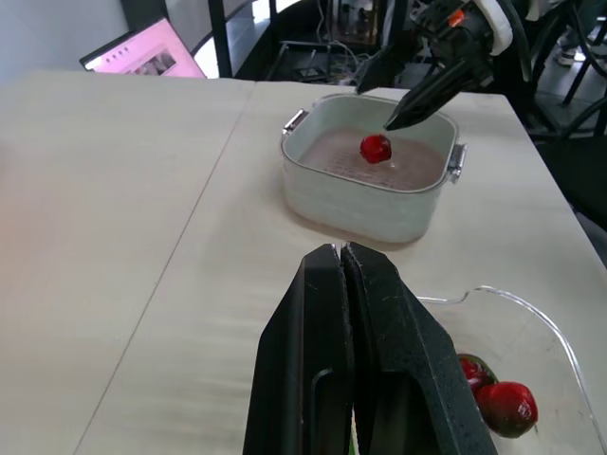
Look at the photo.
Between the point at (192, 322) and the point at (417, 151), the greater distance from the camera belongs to the point at (417, 151).
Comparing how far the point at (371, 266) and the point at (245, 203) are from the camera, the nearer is the point at (371, 266).
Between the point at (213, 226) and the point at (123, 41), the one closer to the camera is the point at (213, 226).
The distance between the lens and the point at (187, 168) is 429 mm.
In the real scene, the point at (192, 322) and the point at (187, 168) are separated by 206 mm, point to point.
